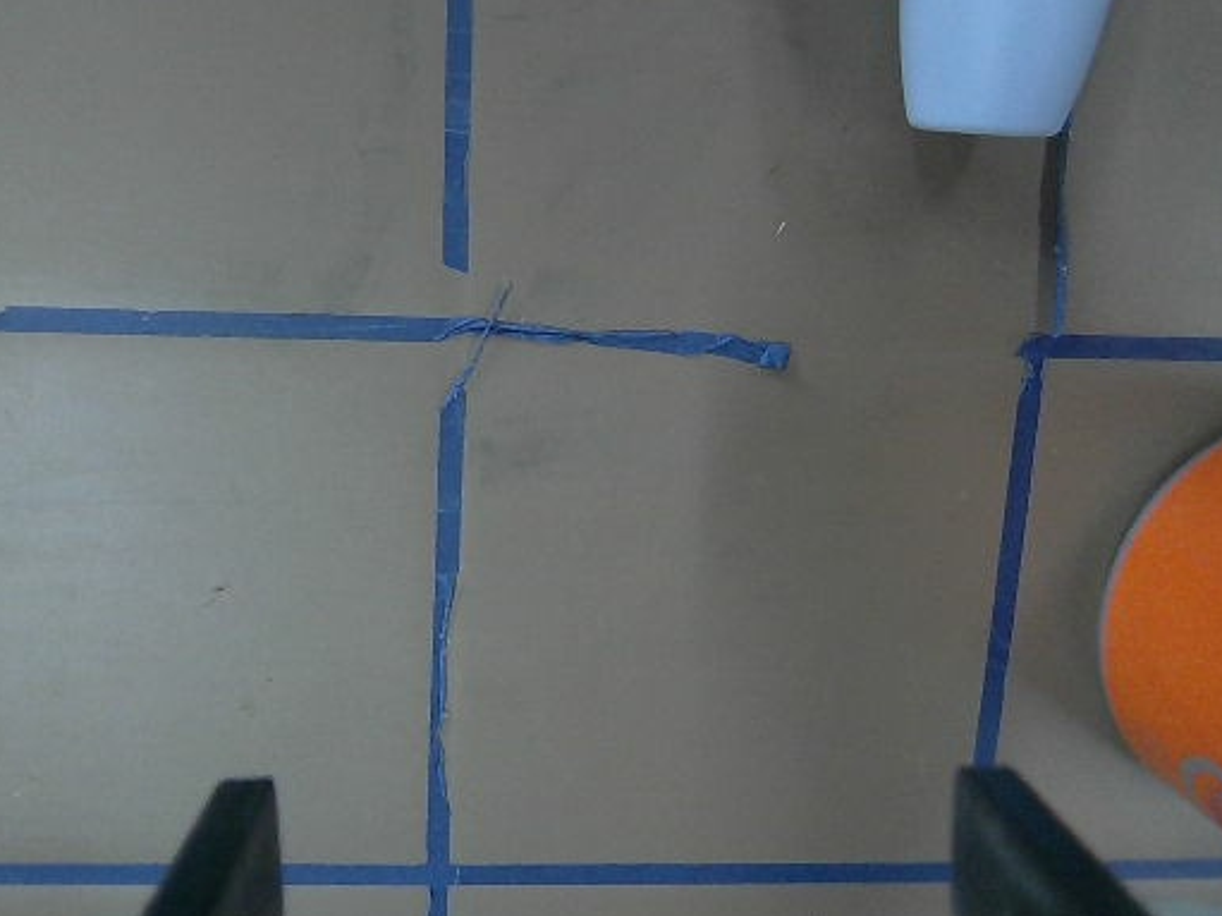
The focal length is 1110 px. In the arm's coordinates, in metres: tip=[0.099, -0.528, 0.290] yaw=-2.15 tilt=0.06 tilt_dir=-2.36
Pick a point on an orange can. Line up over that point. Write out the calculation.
Orange can: pixel (1194, 623)
Where the gripper would land: (519, 459)
Gap right in the picture ~ 0.240 m
Gap up in the picture ~ -0.056 m
Picture right, in the arm's axes = (cos(yaw), sin(yaw)) = (cos(-2.15), sin(-2.15)) = (-0.547, -0.837)
Picture up, in the arm's axes = (-sin(yaw), cos(yaw)) = (0.837, -0.547)
Move = gap right * picture right + gap up * picture up = 0.240 * (-0.547, -0.837) + (-0.056) * (0.837, -0.547) = (-0.178, -0.170) m
Target = tip + move = (0.099, -0.528) + (-0.178, -0.170) = (-0.079, -0.698) m
Distance to move = sqrt((-0.178)**2 + (-0.170)**2) = 0.246 m
Already lined up (within 0.02 m)? 0.246 >= 0.02, so no
